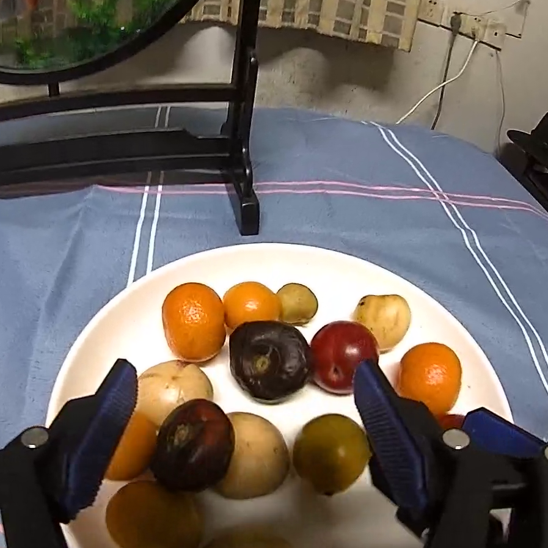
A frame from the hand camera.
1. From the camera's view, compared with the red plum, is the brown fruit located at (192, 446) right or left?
Left.
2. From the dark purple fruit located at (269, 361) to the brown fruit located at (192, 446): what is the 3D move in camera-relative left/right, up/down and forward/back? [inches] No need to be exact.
Left: 1 inch, down: 1 inch and back: 2 inches.
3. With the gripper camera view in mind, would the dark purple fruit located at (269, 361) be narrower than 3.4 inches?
Yes.
